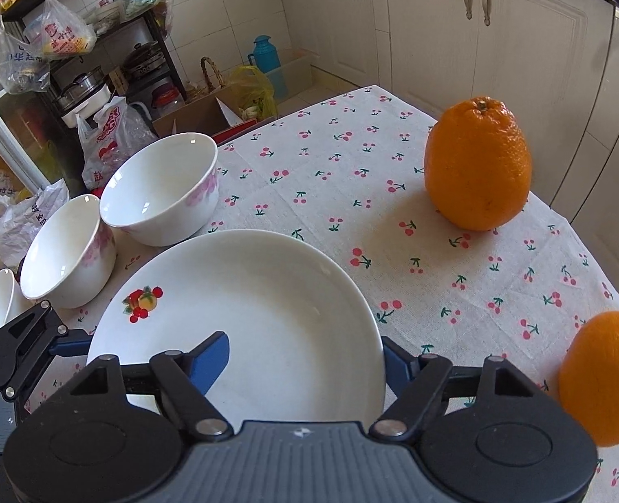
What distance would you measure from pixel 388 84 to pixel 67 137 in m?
1.40

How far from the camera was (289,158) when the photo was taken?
0.28 m

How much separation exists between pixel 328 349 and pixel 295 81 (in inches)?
63.35

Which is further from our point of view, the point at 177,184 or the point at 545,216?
the point at 177,184

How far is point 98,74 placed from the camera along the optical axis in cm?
89.8

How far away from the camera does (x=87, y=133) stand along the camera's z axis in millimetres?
931

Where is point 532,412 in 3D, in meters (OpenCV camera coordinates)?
(0.054, 0.037, 0.050)

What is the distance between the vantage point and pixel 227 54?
1385 mm

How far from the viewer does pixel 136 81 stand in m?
1.09

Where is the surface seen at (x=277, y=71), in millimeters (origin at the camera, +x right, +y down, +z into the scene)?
(-155, -918, 1349)

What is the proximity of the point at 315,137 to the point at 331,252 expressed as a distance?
139 mm

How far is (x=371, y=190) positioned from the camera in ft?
0.78

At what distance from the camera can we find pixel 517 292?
0.17 metres

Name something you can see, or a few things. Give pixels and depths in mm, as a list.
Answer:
- cherry-print tablecloth (353, 185): 244 mm

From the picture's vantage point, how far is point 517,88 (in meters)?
0.58

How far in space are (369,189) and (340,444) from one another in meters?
0.21

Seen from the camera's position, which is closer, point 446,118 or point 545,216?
point 446,118
